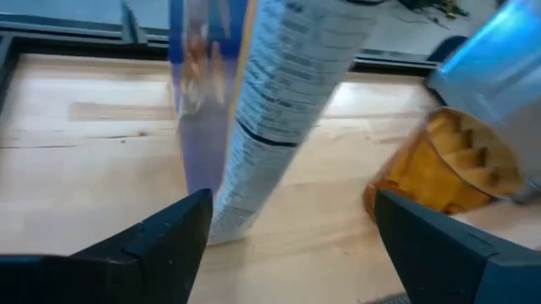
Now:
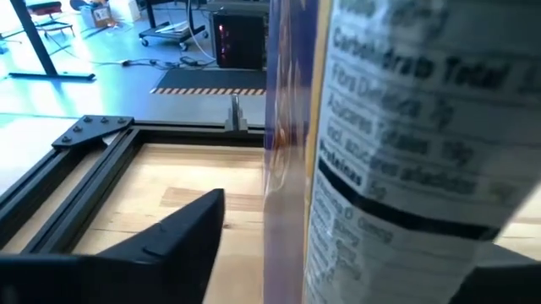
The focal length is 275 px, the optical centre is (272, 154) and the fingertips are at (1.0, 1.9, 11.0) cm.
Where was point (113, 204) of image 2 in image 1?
[11, 122]
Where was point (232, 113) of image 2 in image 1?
[128, 24]
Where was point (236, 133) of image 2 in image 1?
[134, 45]
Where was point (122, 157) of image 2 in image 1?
[2, 71]
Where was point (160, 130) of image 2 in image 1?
[41, 39]
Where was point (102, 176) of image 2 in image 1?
out of view
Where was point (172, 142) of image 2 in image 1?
[58, 52]
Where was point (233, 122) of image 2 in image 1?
[131, 34]
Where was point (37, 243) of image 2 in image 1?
out of view
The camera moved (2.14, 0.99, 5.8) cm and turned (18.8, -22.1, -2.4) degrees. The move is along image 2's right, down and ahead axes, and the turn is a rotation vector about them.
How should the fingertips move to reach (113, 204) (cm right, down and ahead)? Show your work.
Same point in image 1: (11, 122)
Lens distortion: small
Without the rotation = (11, 122) rotated by (-18.8, 22.1, 2.4) degrees = (162, 204)
Disparity in x = 162 − 113 = 49 px
Pixels from centre = 162 − 272 = -110 px
Depth = (focal length × move right − pixels from centre × move ahead) ÷ disparity = (275 × 2.14 − (-110) × 5.8) ÷ 49 = (588.5 − (-638)) ÷ 49 = 1226.5 ÷ 49 = 25.0 cm
Right of the camera = (x − centre x) × depth ÷ focal length = (113 − 272) × 25.0 ÷ 275 = -14.5 cm
Down from the camera = (y − centre y) × depth ÷ focal length = (204 − 154) × 25.0 ÷ 275 = 4.5 cm
Offset = (right, down, depth) − fingertips = (-14.5, 4.5, 25.0) − (1.0, 1.9, 11.0) = (-15.5, 2.6, 14.0) cm
Would closing now pinch that exact spot? no
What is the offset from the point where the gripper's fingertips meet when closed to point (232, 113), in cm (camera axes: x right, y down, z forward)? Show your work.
Same point in image 1: (128, 24)
Lens distortion: small, but the shift is too small to rely on once the turn is undone
Depth ≈ 33.8 cm
Right of the camera = (x − centre x) × depth ÷ focal length = (232 − 272) × 33.8 ÷ 275 = -4.9 cm
Down from the camera = (y − centre y) × depth ÷ focal length = (113 − 154) × 33.8 ÷ 275 = -5.0 cm
Offset = (right, down, depth) − fingertips = (-4.9, -5.0, 33.8) − (1.0, 1.9, 11.0) = (-5.9, -6.9, 22.8) cm
Would closing now pinch that exact spot? no
